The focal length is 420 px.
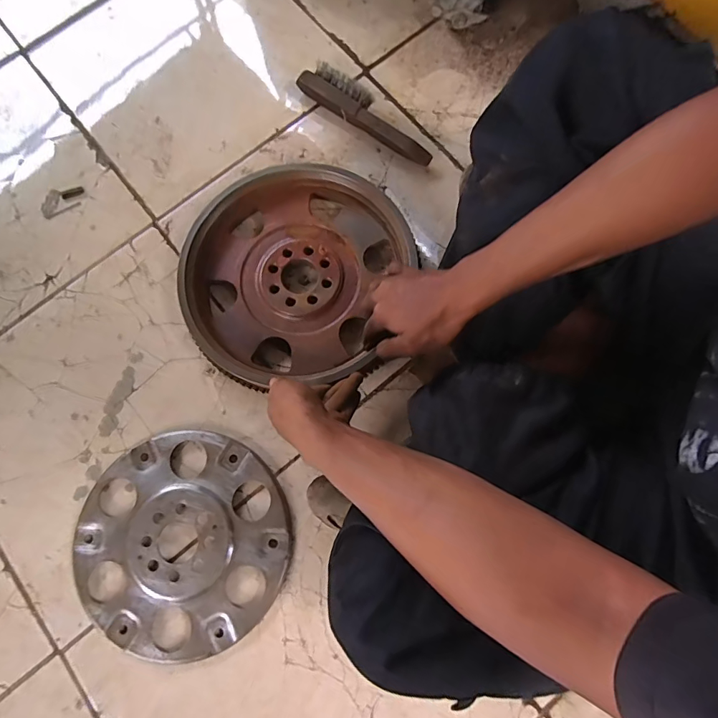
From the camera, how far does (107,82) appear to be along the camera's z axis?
2.254 ft

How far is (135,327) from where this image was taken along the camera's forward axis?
0.601m

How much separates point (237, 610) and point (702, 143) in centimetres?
63.1

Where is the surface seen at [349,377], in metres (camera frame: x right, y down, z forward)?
(-0.011, 0.023, 0.511)

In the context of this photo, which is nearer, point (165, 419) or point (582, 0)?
point (165, 419)

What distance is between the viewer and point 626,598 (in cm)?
22.9

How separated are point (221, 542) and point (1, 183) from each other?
625 mm

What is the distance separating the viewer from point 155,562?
52.2 centimetres

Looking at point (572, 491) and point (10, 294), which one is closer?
point (572, 491)

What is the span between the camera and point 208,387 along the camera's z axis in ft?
1.897

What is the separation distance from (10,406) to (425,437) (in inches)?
22.41

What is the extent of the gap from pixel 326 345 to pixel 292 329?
5.0cm

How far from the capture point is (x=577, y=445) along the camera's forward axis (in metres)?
0.395

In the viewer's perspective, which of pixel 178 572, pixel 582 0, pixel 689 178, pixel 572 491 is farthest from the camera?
pixel 582 0

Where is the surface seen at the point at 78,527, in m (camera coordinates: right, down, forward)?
(-0.356, 0.214, 0.541)

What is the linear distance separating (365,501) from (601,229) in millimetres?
287

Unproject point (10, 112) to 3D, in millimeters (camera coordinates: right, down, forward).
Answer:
(-544, -384, 680)

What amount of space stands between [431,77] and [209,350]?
547 millimetres

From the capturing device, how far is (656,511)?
365 mm

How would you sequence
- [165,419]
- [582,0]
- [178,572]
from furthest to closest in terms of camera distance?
[582,0]
[165,419]
[178,572]

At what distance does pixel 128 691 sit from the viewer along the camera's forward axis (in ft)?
1.636

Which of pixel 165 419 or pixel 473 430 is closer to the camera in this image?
pixel 473 430

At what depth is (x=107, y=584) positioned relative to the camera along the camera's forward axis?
0.523m
